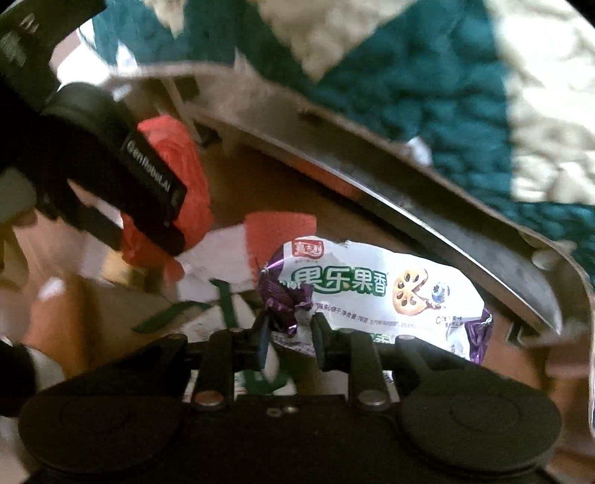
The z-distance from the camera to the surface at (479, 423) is 4 centimetres.
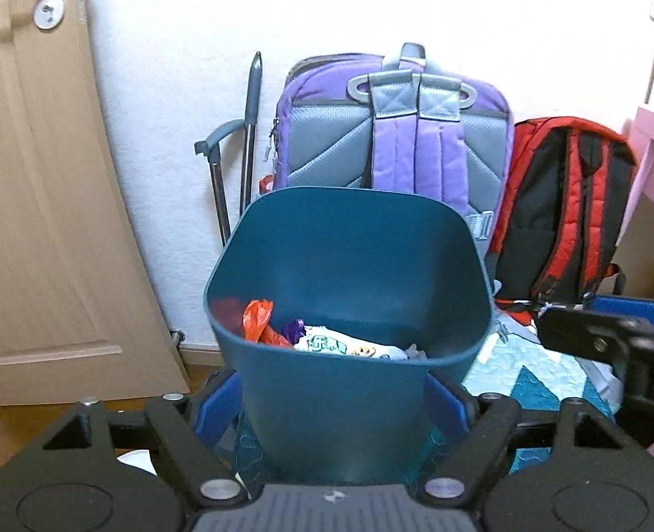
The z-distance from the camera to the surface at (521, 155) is 55 centimetres.
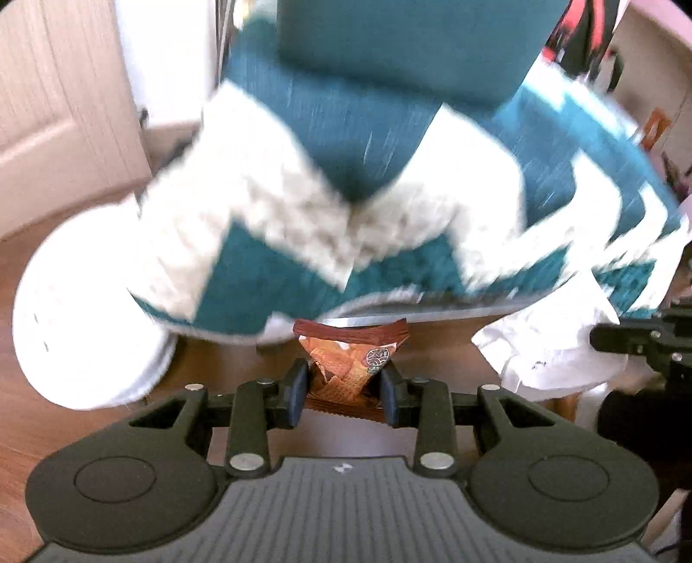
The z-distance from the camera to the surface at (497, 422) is 7 centimetres.
